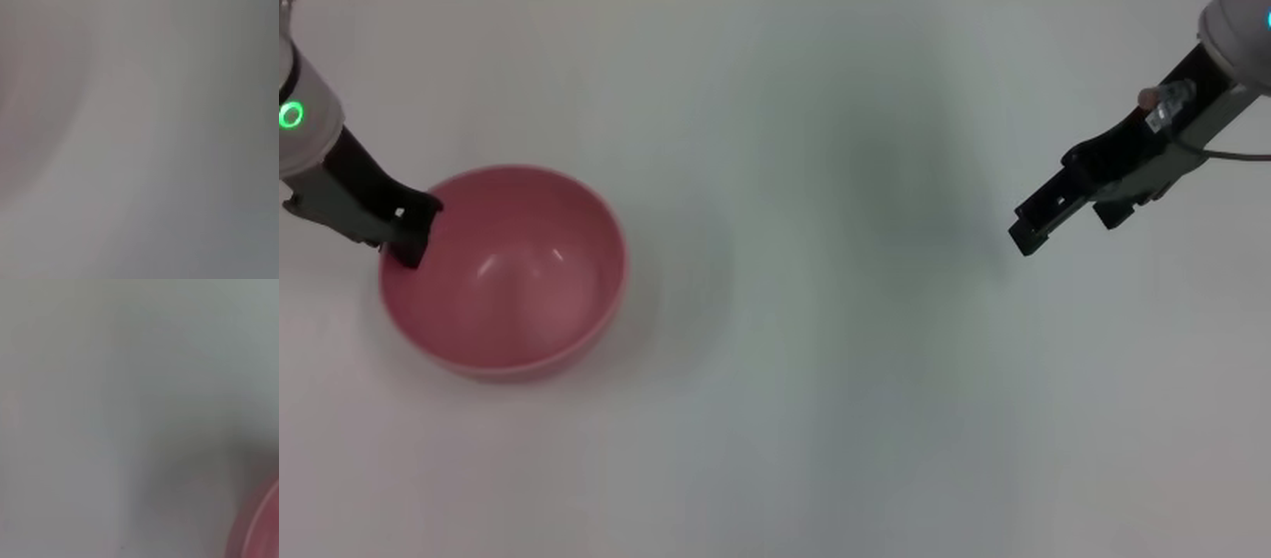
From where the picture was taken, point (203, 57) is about three hundred six millimetres away.
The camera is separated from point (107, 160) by three hundred twenty-one millimetres.
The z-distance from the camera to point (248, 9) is three hundred millimetres.
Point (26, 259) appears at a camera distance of three hundred thirty-four millimetres.
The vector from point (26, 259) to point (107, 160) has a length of seventy-four millimetres.
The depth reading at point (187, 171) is three hundred twelve millimetres.
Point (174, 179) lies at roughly three hundred fourteen millimetres from the camera.
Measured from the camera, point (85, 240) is three hundred twenty-six millimetres away.
